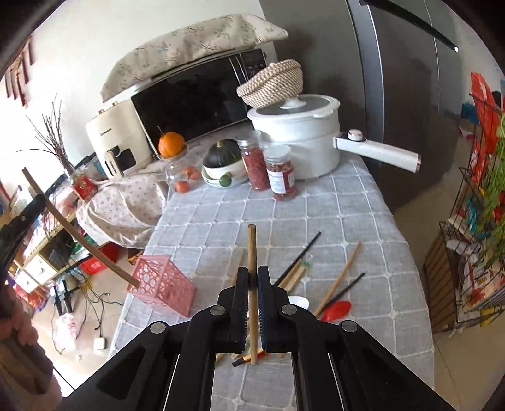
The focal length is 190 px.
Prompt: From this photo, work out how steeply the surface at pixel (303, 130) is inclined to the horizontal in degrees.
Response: 88°

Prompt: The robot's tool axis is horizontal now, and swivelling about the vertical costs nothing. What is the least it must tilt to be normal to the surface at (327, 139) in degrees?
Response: 1°

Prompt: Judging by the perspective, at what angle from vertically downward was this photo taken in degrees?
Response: 51°

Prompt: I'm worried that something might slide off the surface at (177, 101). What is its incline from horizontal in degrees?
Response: 88°

